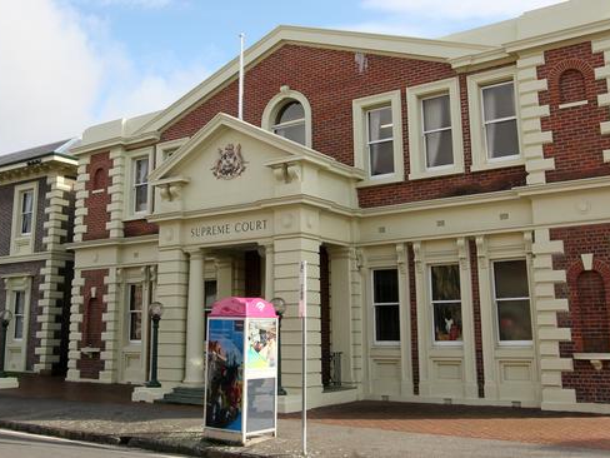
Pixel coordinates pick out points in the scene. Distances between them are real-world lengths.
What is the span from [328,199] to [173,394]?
6043mm

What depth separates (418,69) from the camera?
16348 mm

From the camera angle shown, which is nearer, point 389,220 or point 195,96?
point 389,220

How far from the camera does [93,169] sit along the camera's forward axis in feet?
74.7

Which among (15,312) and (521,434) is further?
(15,312)

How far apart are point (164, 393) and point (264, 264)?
429cm

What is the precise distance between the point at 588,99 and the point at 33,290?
826 inches

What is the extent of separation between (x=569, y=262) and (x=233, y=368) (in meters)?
7.53

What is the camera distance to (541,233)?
45.8ft

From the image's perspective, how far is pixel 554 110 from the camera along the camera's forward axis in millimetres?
14159

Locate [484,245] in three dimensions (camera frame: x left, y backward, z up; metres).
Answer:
(-4.12, -14.84, -0.39)

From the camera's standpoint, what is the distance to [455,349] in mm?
14987

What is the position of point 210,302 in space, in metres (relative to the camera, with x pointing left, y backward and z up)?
(2.83, -19.39, -2.19)

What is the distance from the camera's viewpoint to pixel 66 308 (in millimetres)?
25098

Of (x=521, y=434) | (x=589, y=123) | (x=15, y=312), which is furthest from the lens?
(x=15, y=312)

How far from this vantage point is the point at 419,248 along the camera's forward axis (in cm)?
1566

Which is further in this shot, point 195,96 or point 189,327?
point 195,96

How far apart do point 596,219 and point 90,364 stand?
635 inches

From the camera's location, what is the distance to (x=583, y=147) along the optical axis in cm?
1372

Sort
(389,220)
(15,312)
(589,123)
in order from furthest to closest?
(15,312) → (389,220) → (589,123)

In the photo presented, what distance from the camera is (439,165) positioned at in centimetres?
1605

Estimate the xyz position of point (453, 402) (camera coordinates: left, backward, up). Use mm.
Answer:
(-3364, -14667, -3931)

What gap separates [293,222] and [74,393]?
320 inches
